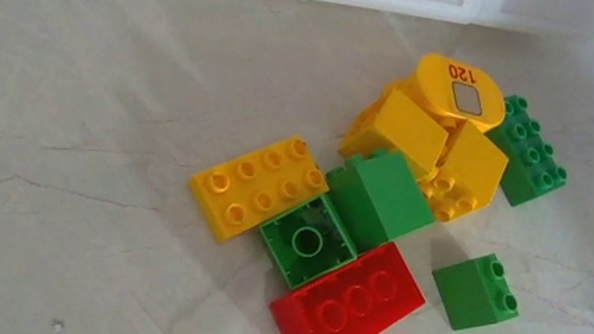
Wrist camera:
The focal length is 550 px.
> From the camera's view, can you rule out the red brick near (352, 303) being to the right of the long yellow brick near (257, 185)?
No
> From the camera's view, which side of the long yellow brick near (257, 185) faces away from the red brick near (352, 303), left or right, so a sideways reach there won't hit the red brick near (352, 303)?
Left
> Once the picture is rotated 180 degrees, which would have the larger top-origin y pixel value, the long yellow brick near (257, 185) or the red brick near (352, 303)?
The long yellow brick
